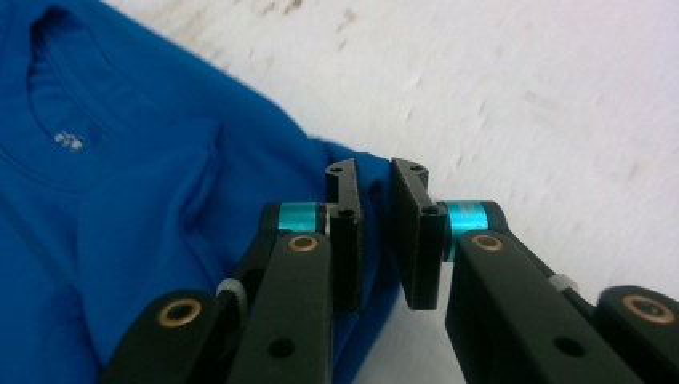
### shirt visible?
yes

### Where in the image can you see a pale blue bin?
I can't find the pale blue bin in this picture.

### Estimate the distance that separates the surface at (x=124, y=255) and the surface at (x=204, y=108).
That's roughly 6.4 cm.

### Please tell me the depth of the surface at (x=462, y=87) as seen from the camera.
Maybe 14.5 cm.

